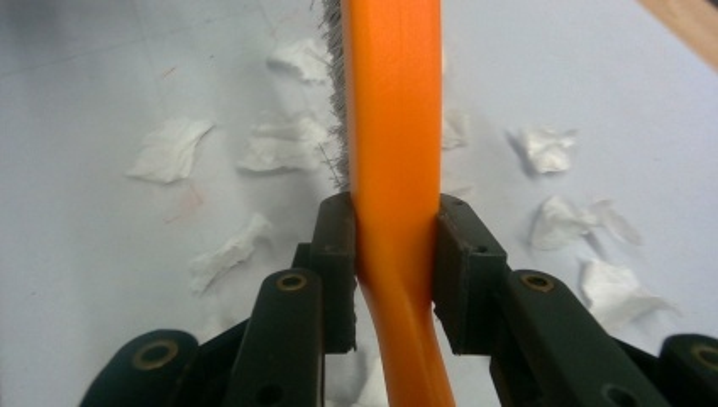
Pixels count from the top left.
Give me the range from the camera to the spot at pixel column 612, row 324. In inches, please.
7.8
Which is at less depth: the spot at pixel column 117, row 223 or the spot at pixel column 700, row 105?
spot at pixel column 117, row 223
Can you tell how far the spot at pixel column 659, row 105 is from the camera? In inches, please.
10.5
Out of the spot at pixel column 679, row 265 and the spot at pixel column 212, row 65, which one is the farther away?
spot at pixel column 212, row 65
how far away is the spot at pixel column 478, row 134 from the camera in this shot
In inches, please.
9.8
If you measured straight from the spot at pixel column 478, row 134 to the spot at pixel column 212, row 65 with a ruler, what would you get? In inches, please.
7.7
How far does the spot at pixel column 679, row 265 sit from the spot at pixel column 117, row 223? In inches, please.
13.1
